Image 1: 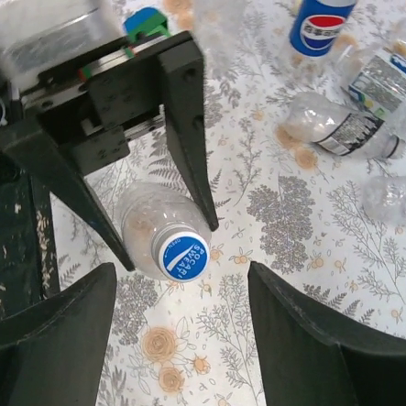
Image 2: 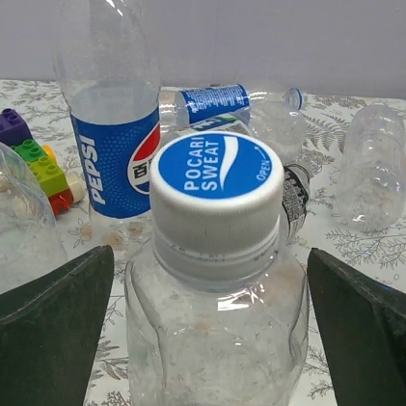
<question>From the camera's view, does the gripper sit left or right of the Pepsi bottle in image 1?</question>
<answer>left</answer>
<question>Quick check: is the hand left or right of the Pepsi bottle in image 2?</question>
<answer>right</answer>
